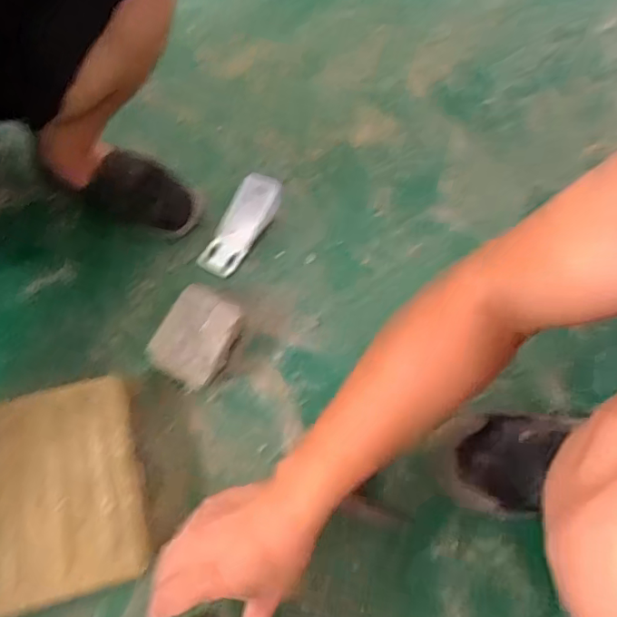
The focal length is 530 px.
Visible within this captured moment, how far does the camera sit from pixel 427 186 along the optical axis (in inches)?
31.26

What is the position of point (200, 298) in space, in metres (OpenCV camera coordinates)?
(-0.131, -0.014, 0.621)

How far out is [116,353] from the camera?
2.047ft

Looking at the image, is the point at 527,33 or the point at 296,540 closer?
the point at 296,540

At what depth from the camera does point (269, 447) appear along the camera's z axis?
599 millimetres

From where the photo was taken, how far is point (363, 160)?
31.47 inches

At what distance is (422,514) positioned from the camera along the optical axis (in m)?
0.600

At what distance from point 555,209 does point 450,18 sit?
0.718 metres

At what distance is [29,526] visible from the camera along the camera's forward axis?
1.585ft

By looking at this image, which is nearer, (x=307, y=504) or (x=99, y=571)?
(x=307, y=504)

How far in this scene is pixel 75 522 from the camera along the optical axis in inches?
19.27

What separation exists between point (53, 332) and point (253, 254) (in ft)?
0.903

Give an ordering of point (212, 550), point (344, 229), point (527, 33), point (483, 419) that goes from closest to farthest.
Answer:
point (212, 550)
point (483, 419)
point (344, 229)
point (527, 33)

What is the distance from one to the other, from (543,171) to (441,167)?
0.154m

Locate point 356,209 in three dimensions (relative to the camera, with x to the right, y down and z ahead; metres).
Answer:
(0.065, -0.146, 0.767)

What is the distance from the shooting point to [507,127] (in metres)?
0.884

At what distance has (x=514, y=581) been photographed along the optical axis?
1.952ft

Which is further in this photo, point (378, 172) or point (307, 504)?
point (378, 172)

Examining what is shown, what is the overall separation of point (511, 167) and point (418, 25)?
311 millimetres

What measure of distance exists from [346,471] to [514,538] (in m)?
0.270

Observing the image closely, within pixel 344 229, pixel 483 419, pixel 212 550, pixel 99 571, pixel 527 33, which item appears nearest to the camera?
pixel 212 550

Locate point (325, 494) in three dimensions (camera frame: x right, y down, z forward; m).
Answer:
(0.010, 0.143, 0.432)

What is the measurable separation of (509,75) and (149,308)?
72.8 cm
